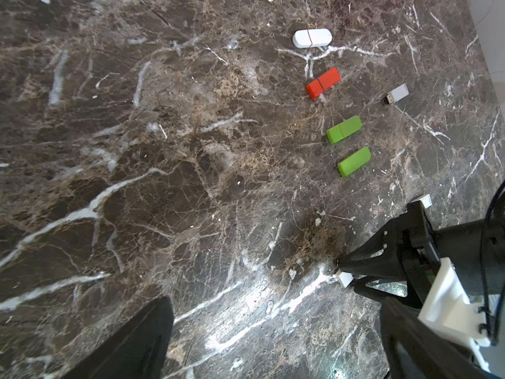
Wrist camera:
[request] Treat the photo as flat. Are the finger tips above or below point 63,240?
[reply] Below
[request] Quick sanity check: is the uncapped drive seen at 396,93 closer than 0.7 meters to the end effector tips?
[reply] Yes
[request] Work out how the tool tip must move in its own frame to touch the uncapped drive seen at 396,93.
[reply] Right by 0.192 meters / up by 0.064 meters / forward by 0.294 meters
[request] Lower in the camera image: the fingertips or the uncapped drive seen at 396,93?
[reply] The fingertips
